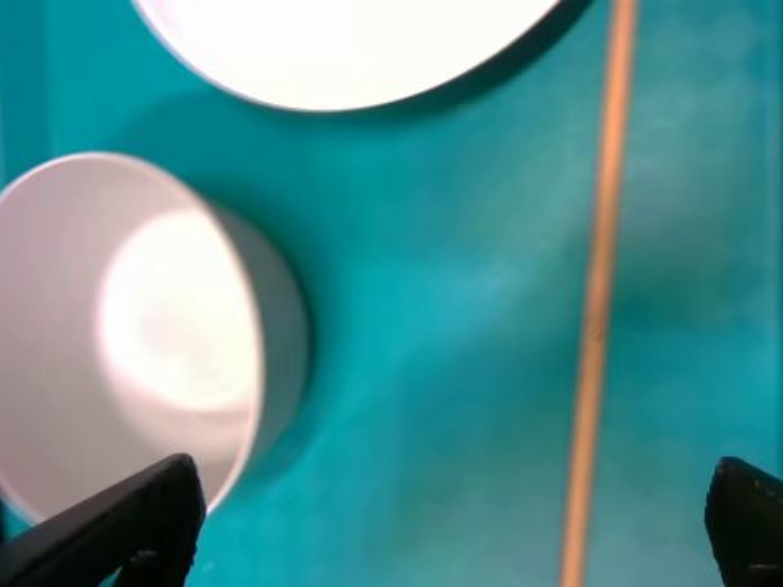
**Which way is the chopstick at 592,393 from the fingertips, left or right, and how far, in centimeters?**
Right by 4cm.

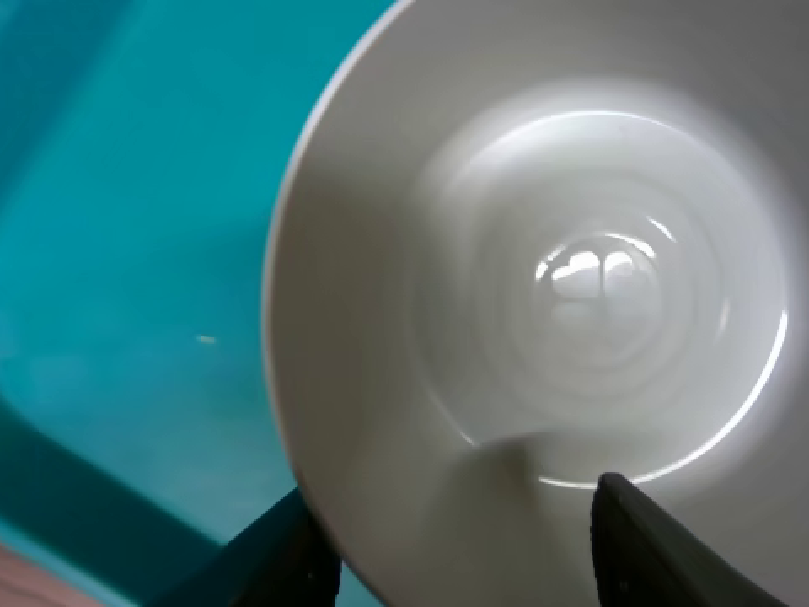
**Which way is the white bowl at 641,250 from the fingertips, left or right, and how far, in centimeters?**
Right by 4cm.

